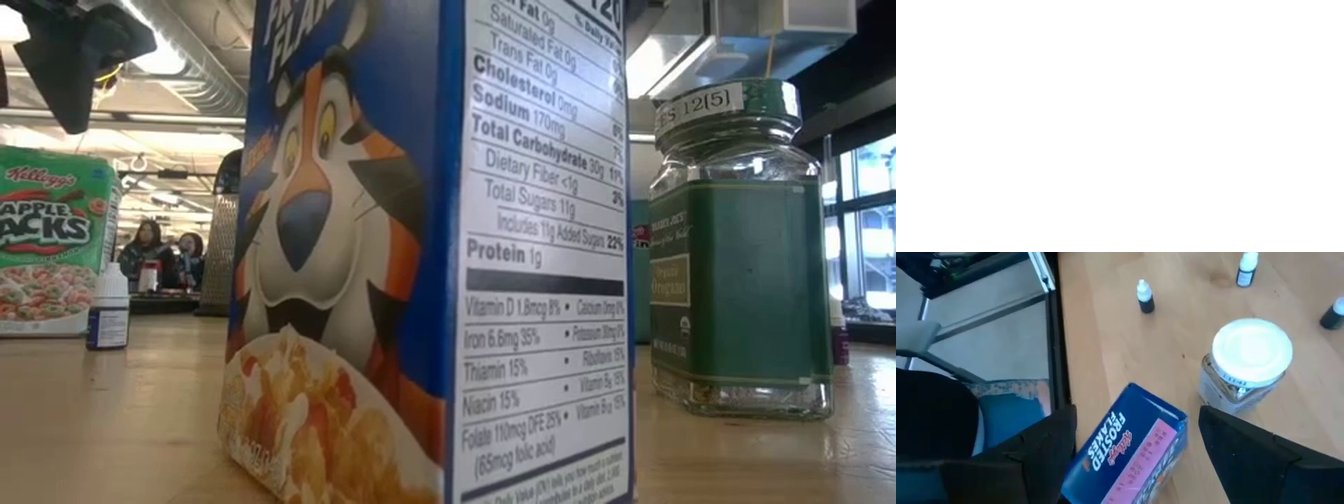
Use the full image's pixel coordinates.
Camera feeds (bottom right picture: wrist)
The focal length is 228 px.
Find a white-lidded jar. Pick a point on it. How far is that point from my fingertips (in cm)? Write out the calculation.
Where the fingertips would meet: at (1141, 415), depth ≈ 10.9 cm
White-lidded jar: at (1246, 365), depth ≈ 13.7 cm
Forward = object depth - fingertip depth = 13.7 - 10.9 = 2.8 cm
Right of the fingertips ≈ 6.6 cm
Down from the fingertips ≈ -2.6 cm
Distance = √(forward² + right² + down²) = √(2.8² + 6.6² + (-2.6)²) = 7.6 cm
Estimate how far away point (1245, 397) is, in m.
0.158
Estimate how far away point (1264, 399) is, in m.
0.224
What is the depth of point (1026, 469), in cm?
6.0
